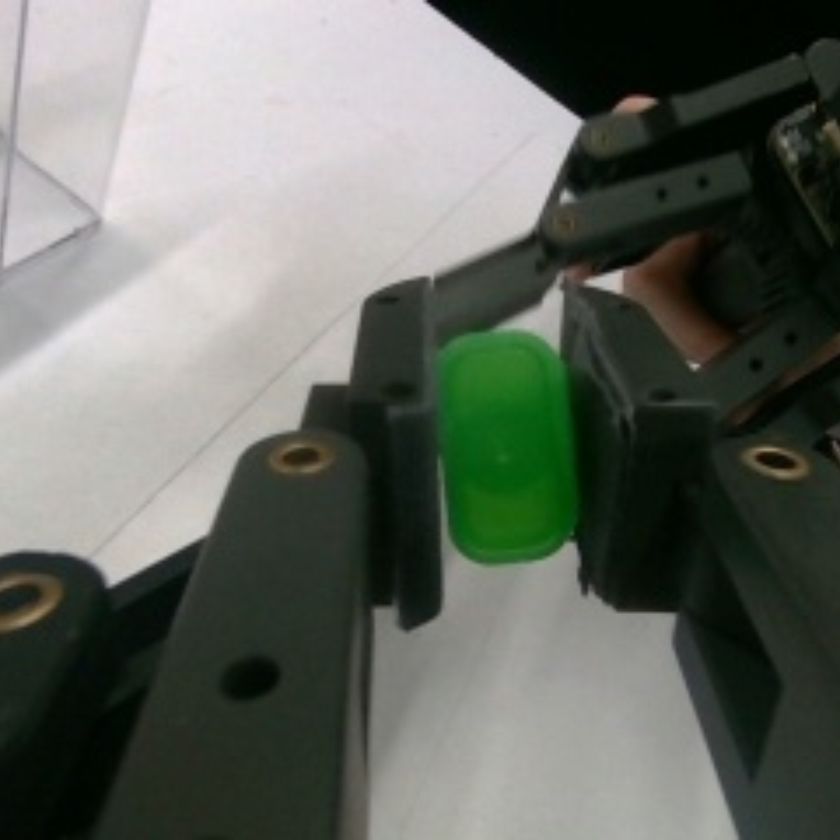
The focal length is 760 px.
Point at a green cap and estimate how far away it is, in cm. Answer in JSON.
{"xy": [509, 449], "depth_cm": 10.0}
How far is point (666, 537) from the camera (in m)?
0.09
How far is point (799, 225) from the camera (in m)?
0.17
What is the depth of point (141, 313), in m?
0.22
